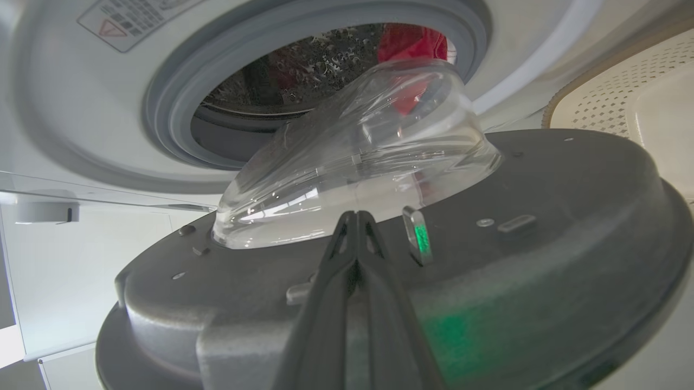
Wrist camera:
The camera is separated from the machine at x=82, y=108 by 15.0 cm.
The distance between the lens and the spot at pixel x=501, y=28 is 17.4 cm.
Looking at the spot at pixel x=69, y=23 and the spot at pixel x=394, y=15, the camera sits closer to the spot at pixel x=69, y=23.
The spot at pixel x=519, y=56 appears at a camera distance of 21.2 cm.
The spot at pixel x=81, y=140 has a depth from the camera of 17.7 cm.
